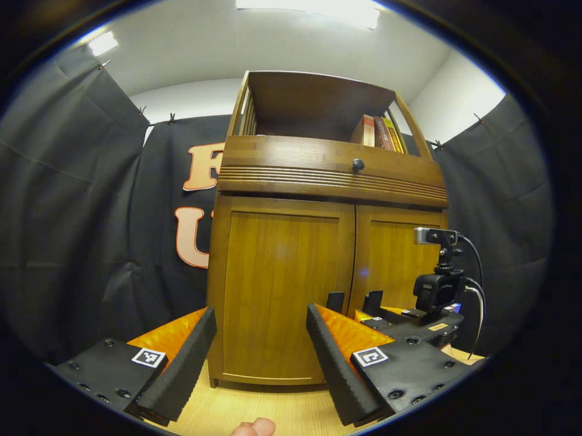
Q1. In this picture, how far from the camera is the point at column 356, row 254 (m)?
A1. The camera is separated from the point at column 356, row 254 by 0.369 m.

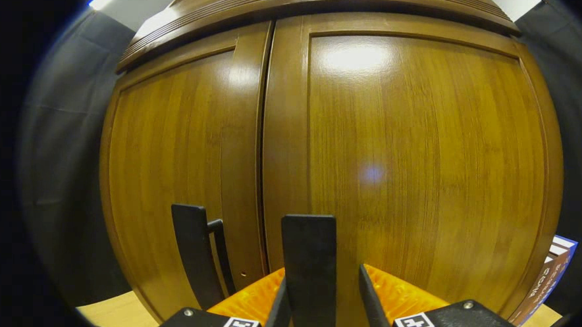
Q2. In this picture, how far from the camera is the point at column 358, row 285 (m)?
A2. The camera is separated from the point at column 358, row 285 by 0.129 m.

